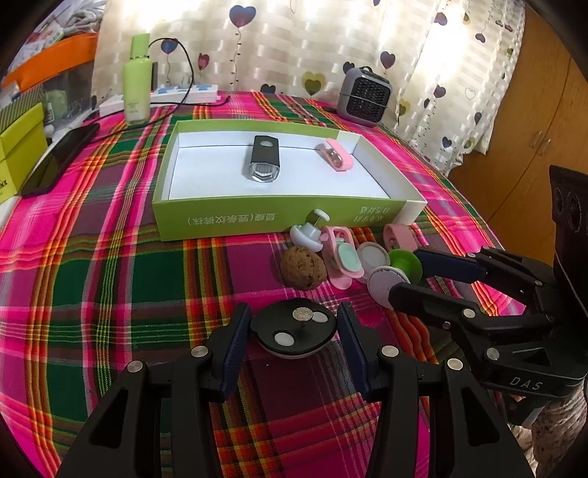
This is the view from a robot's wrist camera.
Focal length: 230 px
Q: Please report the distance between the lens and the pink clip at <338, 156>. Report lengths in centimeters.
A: 25.1cm
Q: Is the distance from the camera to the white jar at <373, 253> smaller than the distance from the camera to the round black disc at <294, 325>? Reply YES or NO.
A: NO
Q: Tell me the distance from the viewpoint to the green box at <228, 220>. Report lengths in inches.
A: 5.6in
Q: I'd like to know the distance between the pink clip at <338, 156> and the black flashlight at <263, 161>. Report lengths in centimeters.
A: 10.6cm
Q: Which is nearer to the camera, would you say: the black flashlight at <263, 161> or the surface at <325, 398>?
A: the surface at <325, 398>
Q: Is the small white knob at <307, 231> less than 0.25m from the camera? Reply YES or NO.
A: YES
